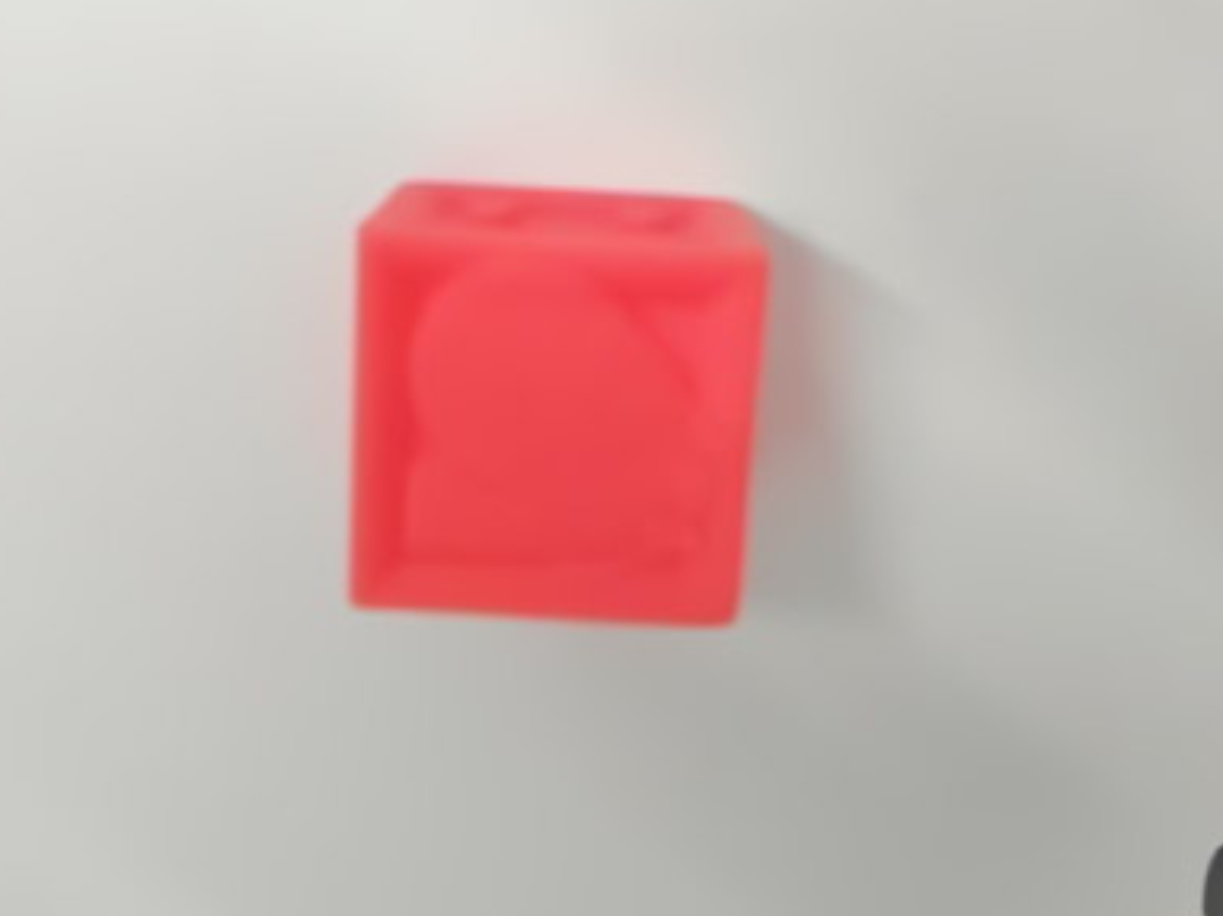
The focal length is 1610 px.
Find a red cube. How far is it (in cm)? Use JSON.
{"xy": [557, 339], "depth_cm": 21.3}
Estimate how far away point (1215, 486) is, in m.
0.276
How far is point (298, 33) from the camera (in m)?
0.253
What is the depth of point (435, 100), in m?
0.256
